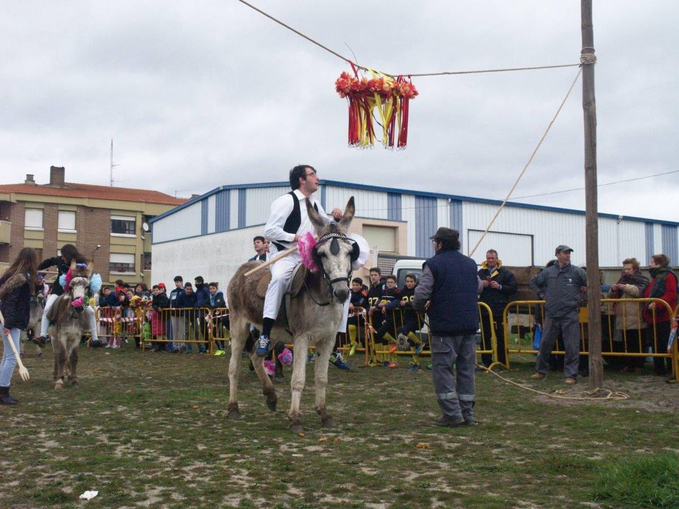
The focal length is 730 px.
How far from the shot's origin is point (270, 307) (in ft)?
26.7

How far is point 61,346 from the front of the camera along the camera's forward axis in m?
12.0

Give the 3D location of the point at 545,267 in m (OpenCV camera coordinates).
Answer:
(3.79, 0.24, 13.34)

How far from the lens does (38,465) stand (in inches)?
240

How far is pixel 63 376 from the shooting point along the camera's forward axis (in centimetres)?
1223

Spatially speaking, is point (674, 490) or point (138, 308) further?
point (138, 308)

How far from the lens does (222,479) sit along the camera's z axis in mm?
5539

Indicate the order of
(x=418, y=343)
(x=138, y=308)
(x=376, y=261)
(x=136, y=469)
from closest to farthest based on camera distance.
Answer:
(x=136, y=469) → (x=418, y=343) → (x=138, y=308) → (x=376, y=261)

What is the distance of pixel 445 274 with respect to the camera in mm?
8281

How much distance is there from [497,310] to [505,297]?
0.97 ft

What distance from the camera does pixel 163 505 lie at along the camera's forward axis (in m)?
4.88

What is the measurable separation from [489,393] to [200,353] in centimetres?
1226

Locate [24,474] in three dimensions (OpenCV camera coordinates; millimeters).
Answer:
(-2521, 1757, 5797)

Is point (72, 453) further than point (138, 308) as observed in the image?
No

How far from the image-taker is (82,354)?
20.4m

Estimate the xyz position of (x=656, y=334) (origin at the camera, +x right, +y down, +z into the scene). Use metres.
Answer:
(5.35, 1.35, 12.23)

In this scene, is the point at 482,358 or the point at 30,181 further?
the point at 30,181

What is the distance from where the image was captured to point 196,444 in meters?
6.96

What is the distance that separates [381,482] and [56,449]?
3.25 m

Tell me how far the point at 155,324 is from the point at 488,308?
1264 centimetres

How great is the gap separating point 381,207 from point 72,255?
26.9 metres

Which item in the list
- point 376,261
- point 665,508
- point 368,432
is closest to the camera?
point 665,508

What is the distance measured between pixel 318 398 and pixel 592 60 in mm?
6058
